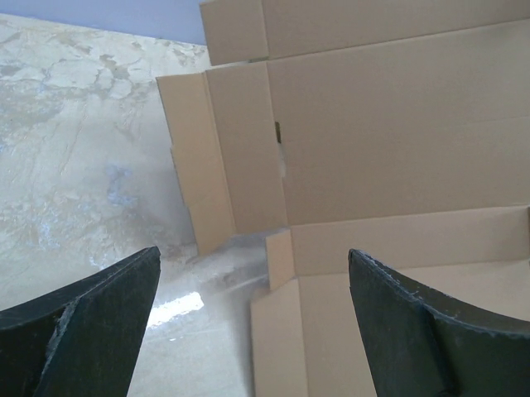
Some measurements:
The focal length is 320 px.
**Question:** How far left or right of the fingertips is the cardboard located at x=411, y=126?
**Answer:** right: 14.6 cm

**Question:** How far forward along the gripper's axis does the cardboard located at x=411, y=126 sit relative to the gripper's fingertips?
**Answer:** 18.1 cm

